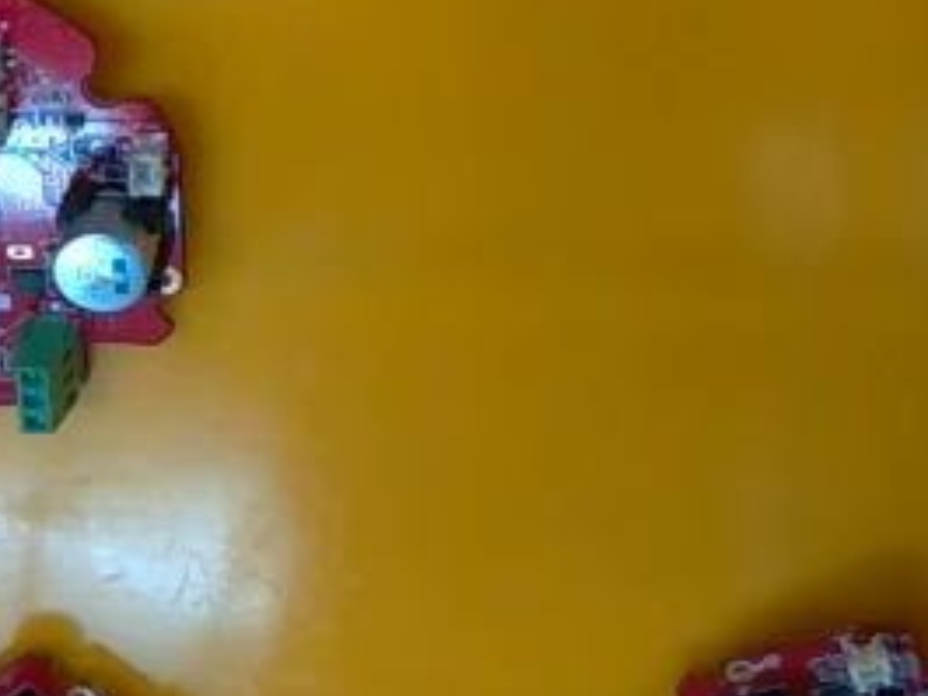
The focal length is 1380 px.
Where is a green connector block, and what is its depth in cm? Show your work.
Position in the image: (47, 361)
Endpoints: (50, 316), (50, 431)
Size in the image = 431 - 316 = 115 px
Actual size ~ 2.0 cm
Depth = focal length * actual size / size in the image = 1380 * 2.0 / 115 = 24.0 cm
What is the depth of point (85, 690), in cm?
28.2
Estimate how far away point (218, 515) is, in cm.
27.4
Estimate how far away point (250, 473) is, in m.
0.27
